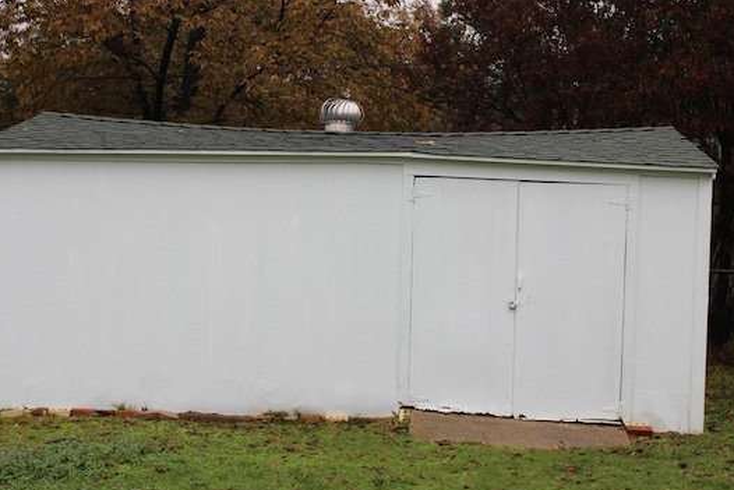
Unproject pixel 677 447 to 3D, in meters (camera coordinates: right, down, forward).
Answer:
(2.43, 1.58, 6.73)

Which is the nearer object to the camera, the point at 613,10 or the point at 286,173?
the point at 286,173

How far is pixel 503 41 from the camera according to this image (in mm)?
13760

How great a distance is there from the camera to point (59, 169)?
7575 millimetres

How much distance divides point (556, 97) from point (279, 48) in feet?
15.1

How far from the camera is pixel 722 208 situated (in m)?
12.5

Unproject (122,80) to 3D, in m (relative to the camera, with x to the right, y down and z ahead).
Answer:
(-4.51, -3.03, 15.92)

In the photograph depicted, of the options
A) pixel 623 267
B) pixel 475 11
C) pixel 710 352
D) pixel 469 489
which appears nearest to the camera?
pixel 469 489

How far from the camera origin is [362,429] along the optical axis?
23.4 ft

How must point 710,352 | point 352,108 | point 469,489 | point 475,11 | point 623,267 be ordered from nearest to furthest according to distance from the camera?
point 469,489 < point 623,267 < point 352,108 < point 710,352 < point 475,11

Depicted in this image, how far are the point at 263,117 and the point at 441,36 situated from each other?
3594mm

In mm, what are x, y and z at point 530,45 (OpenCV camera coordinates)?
(2593, -3155, 13673)

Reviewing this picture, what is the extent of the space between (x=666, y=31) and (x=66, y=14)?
9.25 meters

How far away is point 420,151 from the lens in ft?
24.1

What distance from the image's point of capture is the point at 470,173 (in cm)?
743

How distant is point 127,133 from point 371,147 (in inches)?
90.0

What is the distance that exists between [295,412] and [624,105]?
7.24 m

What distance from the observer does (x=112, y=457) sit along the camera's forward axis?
5.85 m

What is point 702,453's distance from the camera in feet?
21.5

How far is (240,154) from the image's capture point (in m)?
7.40

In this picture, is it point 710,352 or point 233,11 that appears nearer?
point 710,352

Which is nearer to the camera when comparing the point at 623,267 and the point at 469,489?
the point at 469,489

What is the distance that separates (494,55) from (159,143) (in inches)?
306
